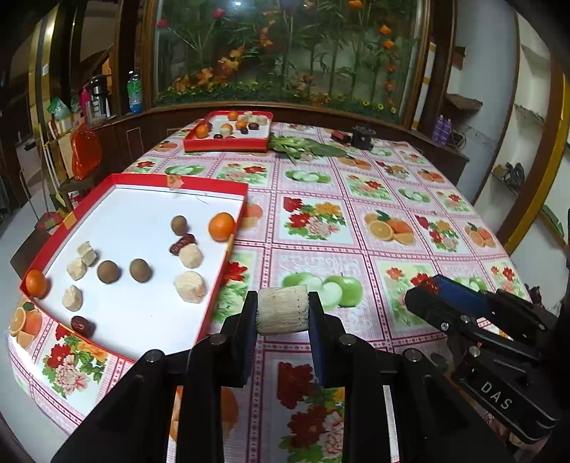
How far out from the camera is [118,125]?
0.976m

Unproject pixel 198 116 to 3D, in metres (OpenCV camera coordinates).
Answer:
(-0.528, -0.785, 1.150)

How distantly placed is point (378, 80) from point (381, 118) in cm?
28.7

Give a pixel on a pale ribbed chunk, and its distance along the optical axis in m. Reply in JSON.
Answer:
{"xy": [283, 310], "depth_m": 0.104}

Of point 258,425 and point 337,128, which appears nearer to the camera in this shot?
point 258,425

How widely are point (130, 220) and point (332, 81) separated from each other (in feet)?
4.718

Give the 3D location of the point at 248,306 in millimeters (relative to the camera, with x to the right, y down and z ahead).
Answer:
(-17, 32, 103)

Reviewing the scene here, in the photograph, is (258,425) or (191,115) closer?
(258,425)

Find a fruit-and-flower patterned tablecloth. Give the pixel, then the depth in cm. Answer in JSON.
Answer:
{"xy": [356, 221], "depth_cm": 31.5}

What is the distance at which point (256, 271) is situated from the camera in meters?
0.232

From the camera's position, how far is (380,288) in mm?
228

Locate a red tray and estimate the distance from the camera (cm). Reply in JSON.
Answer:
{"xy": [117, 179], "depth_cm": 29.9}

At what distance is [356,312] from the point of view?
0.204 meters

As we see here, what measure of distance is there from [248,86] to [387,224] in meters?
1.308

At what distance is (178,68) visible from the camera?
3.207 feet

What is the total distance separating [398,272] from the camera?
24.8cm

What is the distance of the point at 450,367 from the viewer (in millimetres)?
153

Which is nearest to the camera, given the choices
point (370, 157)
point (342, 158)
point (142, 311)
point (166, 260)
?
point (142, 311)

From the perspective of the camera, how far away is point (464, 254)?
11.29 inches

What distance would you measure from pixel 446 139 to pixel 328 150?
1337 mm
